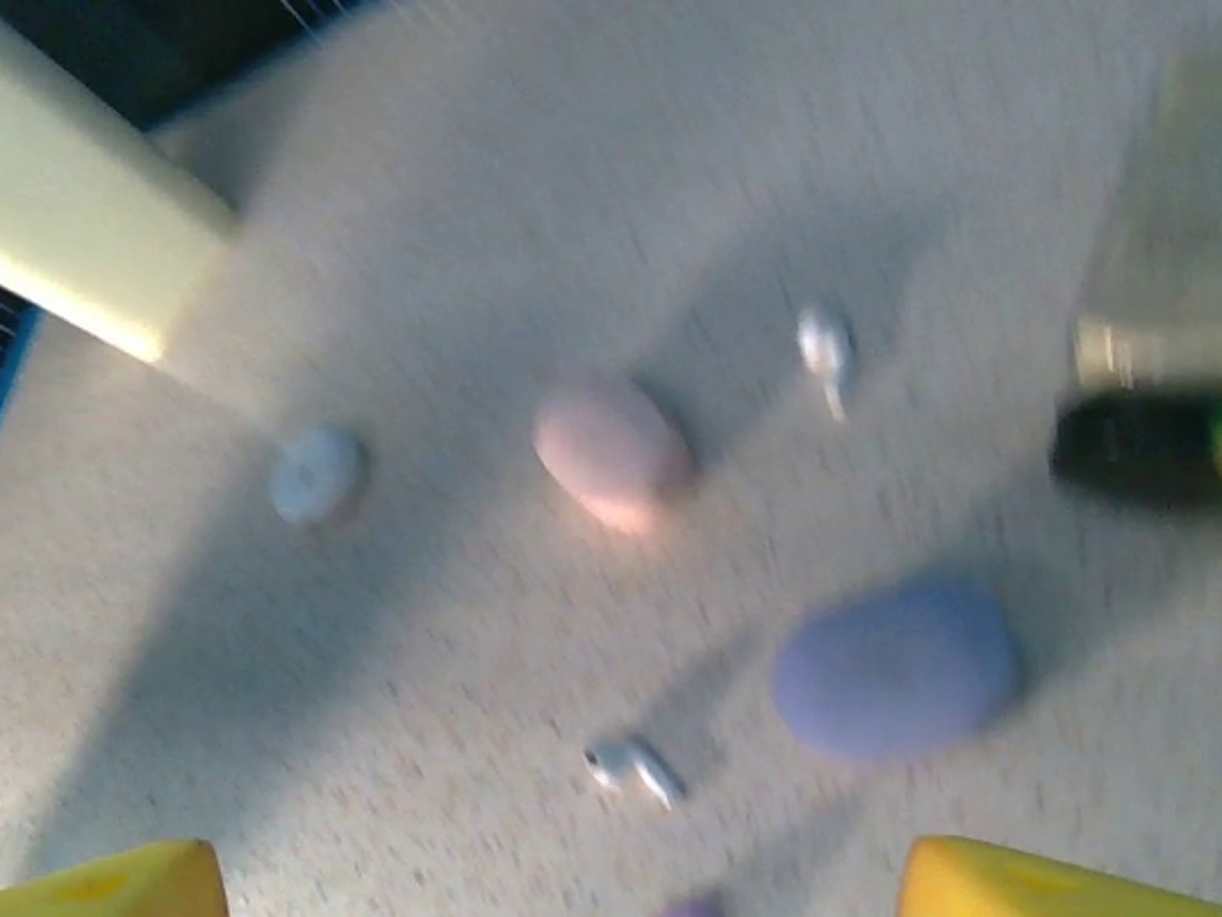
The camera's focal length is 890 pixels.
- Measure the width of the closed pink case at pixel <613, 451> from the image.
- about 4.1 centimeters
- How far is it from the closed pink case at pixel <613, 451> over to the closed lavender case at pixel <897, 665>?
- about 11.8 centimeters
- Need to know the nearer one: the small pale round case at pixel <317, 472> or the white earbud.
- the white earbud
